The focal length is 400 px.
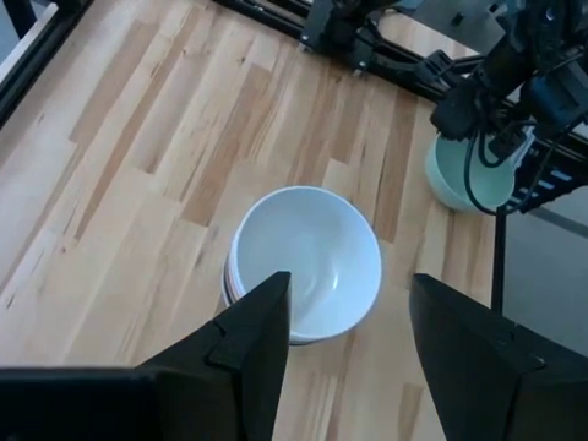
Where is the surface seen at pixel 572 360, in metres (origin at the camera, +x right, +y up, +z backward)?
(0.044, -0.022, -0.059)

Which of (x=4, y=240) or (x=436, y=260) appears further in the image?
(x=436, y=260)

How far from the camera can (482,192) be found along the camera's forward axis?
641 millimetres

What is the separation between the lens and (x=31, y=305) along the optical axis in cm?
45.7

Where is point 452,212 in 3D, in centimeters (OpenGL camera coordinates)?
(27.3, 1.4, -66.5)

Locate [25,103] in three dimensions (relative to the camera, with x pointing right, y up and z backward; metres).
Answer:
(-0.345, 0.151, -0.533)

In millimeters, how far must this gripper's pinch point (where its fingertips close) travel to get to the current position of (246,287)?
285

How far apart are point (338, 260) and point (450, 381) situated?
354 millimetres

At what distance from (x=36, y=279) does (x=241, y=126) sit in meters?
0.332

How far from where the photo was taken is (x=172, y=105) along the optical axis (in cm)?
59.0

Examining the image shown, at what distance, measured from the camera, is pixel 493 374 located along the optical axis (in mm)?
64

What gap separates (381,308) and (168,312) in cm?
29.0

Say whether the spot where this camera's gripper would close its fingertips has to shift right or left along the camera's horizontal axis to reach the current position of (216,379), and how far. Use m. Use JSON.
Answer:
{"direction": "left", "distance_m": 0.028}

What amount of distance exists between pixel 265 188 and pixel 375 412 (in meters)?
0.343

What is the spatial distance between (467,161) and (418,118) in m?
0.197

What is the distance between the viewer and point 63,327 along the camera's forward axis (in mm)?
456

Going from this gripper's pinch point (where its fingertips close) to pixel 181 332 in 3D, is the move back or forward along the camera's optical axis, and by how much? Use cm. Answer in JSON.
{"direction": "forward", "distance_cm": 37.8}

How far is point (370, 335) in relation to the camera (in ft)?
1.801

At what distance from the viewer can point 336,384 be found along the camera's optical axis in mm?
513

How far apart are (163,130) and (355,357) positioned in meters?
0.413

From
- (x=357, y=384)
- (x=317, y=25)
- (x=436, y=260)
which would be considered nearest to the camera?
(x=357, y=384)

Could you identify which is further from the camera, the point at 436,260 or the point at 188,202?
the point at 436,260

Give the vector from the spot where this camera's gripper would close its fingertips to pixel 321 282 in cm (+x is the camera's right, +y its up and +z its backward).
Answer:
(1.3, -4.7, -32.2)

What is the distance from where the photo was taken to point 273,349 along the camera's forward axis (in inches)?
3.19

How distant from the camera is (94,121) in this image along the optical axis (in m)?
0.550

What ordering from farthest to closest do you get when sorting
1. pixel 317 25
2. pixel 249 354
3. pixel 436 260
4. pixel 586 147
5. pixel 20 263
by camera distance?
pixel 586 147
pixel 317 25
pixel 436 260
pixel 20 263
pixel 249 354

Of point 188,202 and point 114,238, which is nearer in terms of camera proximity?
point 114,238
